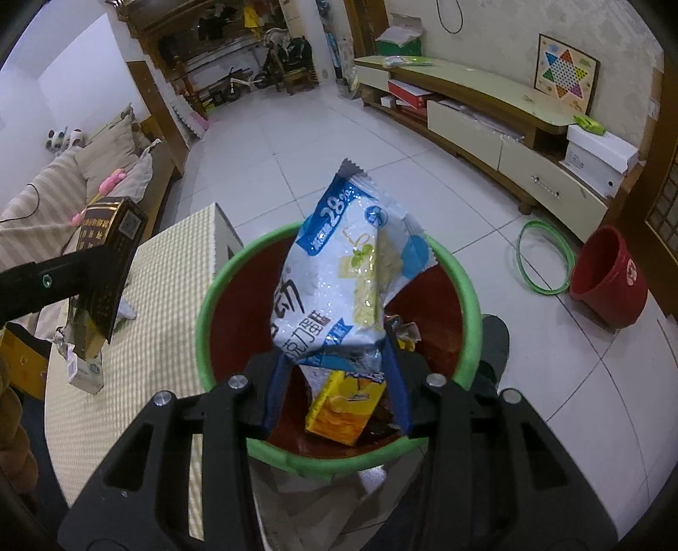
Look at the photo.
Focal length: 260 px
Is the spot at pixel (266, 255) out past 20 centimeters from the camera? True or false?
true

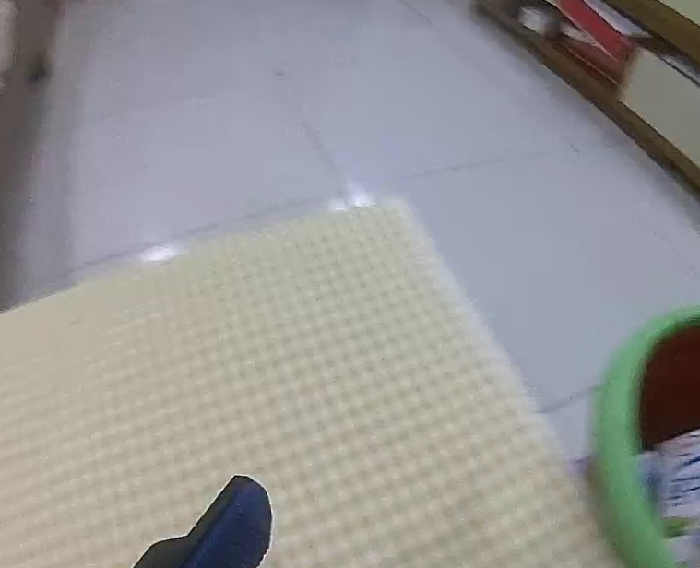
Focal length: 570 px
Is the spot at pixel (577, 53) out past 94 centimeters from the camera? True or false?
true

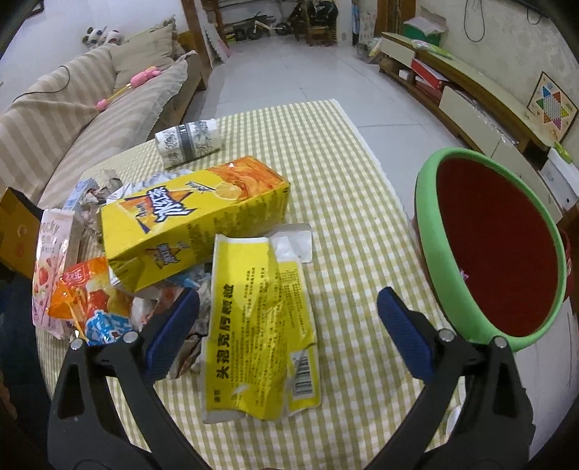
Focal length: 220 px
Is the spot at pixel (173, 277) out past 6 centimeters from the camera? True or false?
true

